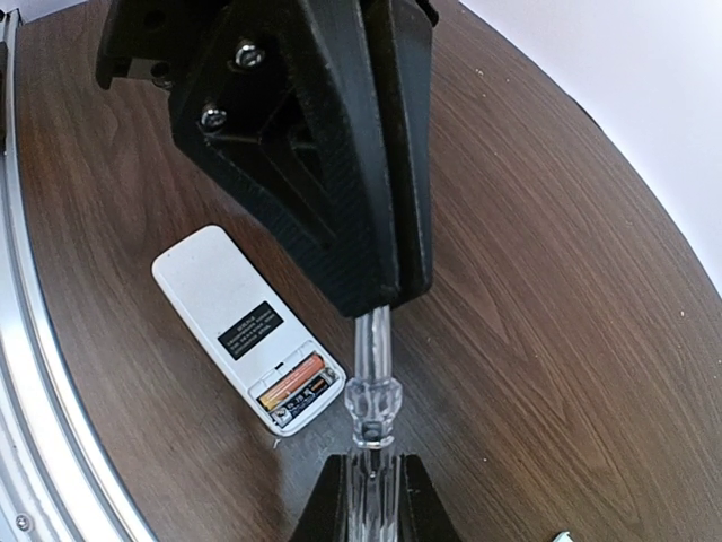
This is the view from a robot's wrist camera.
The camera sees pixel (683, 145) at a depth of 43.0 cm.
Of pixel (235, 178) and pixel (621, 112), the one with the larger depth is pixel (621, 112).
Looking at pixel (125, 526) and pixel (416, 255), what sits nearer the lens is pixel (416, 255).
Measured from the camera, pixel (596, 229) is 37.5 cm away.
Pixel (364, 95) appears at a camera distance of 7.0 cm.
